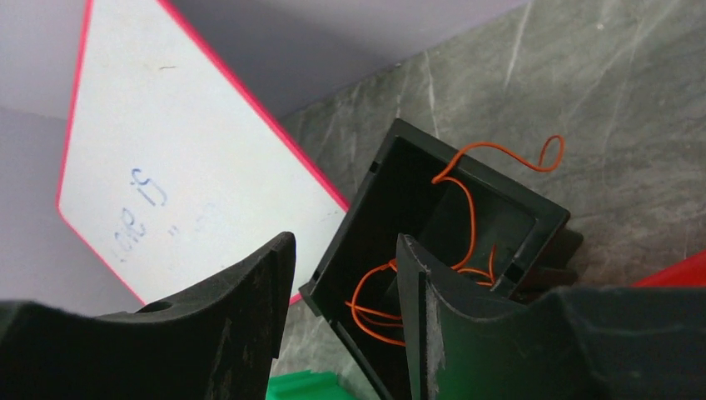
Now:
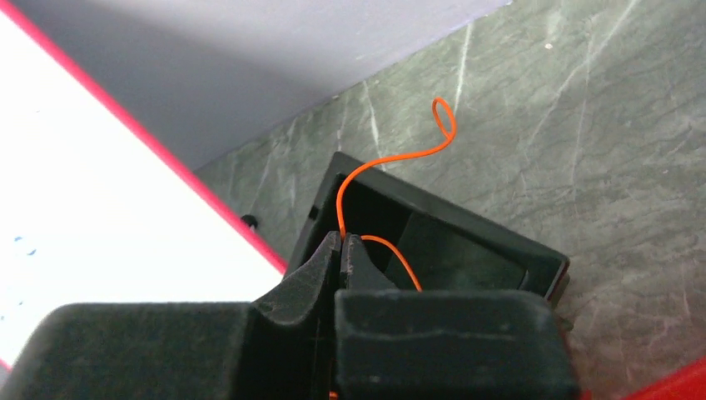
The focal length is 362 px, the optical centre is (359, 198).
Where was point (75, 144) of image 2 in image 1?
[189, 96]
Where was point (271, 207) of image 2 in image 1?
[333, 161]
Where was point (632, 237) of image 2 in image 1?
[648, 201]
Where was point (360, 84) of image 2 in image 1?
[421, 54]
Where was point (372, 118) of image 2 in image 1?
[430, 86]
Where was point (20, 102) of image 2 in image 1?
[150, 60]
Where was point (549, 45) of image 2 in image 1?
[601, 26]
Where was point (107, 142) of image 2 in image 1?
[215, 95]
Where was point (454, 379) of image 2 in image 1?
on the gripper
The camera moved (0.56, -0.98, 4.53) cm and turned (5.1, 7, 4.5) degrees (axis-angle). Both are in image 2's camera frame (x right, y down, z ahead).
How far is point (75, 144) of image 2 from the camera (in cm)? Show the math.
In image 1: (189, 96)
Lens distortion: small
With the camera's turn undone = (189, 96) rotated by (-5.1, -7, -4.5) degrees = (129, 140)
Shift in x = 129 − 75 = 54 px
Pixels from centre = 129 − 359 = -230 px
Depth = (focal length × move right − pixels from centre × move ahead) / shift = (362 × 0.56 − (-230) × 4.53) / 54 = (202.72 − (-1041.9)) / 54 = 1244.62 / 54 = 23.0 cm
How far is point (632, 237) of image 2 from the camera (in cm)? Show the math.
In image 1: (648, 201)
Lens distortion: small
With the camera's turn undone = (648, 201) rotated by (-5.1, -7, -4.5) degrees = (583, 212)
Shift in x = 583 − 632 = -49 px
Pixels from centre = 583 − 359 = 224 px
Depth = (focal length × move right − pixels from centre × move ahead) / shift = (362 × 0.56 − 224 × 4.53) / (-49) = (202.72 − 1014.72) / (-49) = -812 / (-49) = 16.6 cm
